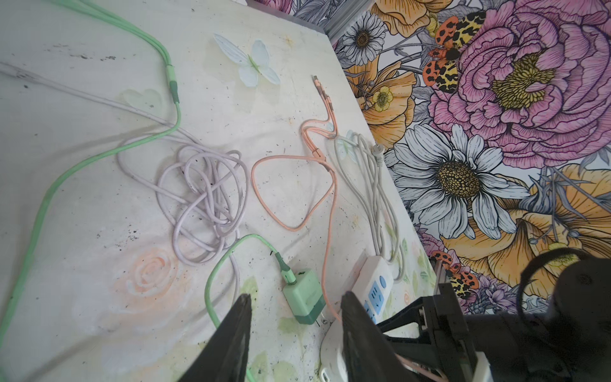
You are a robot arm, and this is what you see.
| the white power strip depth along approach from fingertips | 167 mm |
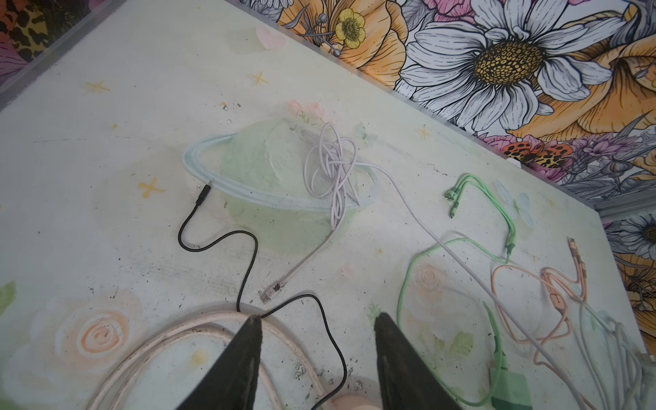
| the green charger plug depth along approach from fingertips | 92 mm |
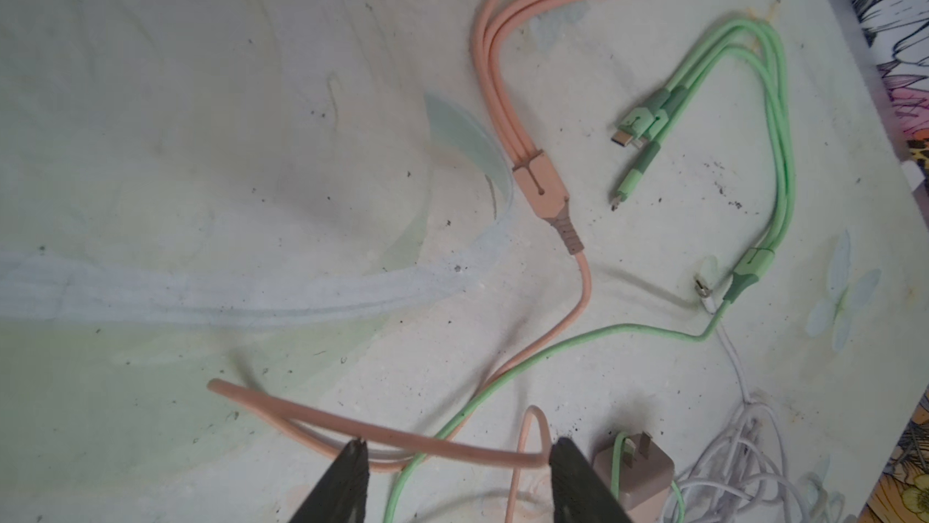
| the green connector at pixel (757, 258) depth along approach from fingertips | 145 mm |
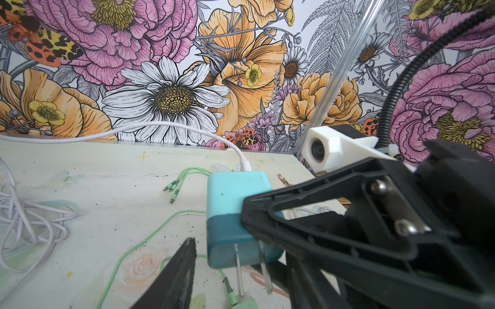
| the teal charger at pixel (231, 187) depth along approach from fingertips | 19 mm |
